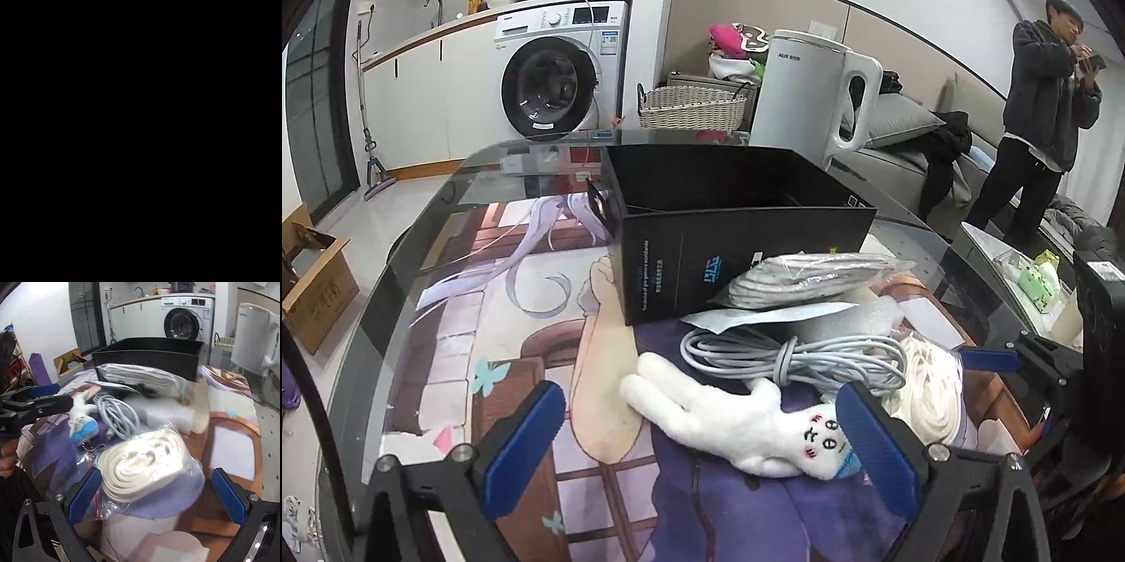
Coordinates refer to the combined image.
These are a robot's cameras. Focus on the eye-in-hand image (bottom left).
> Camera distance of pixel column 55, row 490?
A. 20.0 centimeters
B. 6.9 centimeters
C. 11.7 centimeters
C
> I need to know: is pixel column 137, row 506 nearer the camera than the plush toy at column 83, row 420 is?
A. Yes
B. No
A
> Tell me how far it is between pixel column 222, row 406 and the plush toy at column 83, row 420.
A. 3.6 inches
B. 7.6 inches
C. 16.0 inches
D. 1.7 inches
B
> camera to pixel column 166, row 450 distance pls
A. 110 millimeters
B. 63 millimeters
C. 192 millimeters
A
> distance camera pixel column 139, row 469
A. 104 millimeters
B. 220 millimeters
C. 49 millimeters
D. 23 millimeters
A
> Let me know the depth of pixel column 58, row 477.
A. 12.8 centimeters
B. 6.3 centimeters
A
